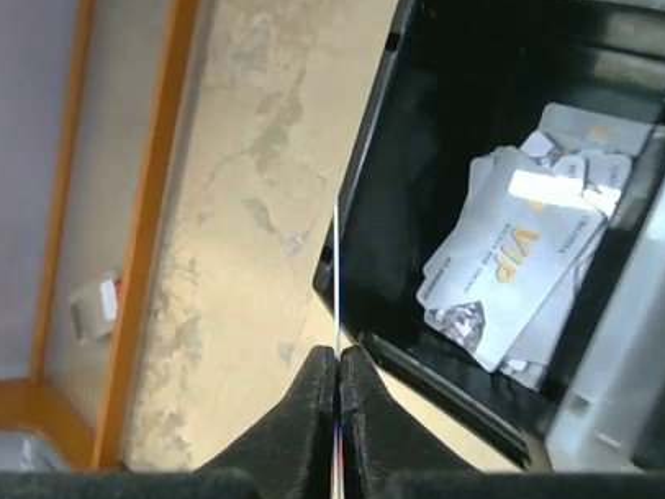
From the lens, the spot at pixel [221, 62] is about 18.5in away.
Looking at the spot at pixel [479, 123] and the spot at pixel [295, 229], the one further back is the spot at pixel [295, 229].
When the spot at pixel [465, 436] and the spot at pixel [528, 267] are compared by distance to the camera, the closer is the spot at pixel [528, 267].
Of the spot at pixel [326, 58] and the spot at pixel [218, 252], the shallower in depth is the spot at pixel [326, 58].
